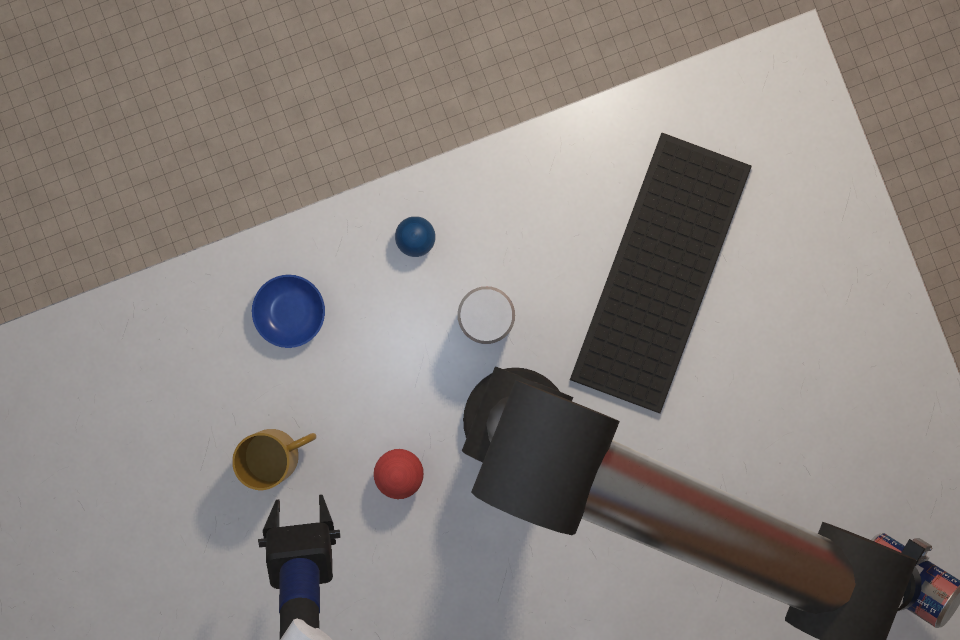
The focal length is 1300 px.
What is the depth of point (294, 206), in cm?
271.7
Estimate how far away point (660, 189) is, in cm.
176.0
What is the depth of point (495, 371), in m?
1.656
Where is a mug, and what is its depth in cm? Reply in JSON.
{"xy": [267, 458], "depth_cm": 176.7}
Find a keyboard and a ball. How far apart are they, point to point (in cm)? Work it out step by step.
Keyboard: at (660, 272), depth ≈ 176.1 cm
Ball: at (415, 236), depth ≈ 172.1 cm
Difference across the image ≈ 33.2 cm
Depth difference = 176.1 - 172.1 = 4.0 cm
Total distance = √(difference across the image² + depth difference²) = √(33.2² + 4.0²) = 33.4 cm
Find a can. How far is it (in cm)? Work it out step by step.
Position in the image: (486, 315)
Edge pixels: (457, 315), (514, 315)
Apparent span = 514 - 457 = 57 px
True span ≈ 7.3 cm
Distance from the camera = focal length · true span / apparent span = 1300 · 7.3 / 57 = 166.5 cm
